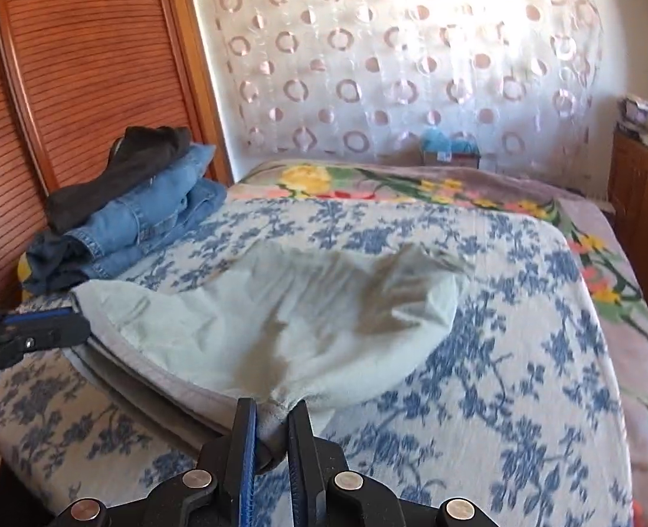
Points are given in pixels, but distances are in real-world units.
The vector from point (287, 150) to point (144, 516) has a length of 2357 mm.
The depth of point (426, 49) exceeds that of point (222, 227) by 1203 mm.
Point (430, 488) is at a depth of 168 mm.
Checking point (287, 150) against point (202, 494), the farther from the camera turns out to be point (287, 150).
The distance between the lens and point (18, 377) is 258 mm.
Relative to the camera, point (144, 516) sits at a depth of 53 mm.
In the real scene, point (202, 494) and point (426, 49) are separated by 2117 mm, point to point.
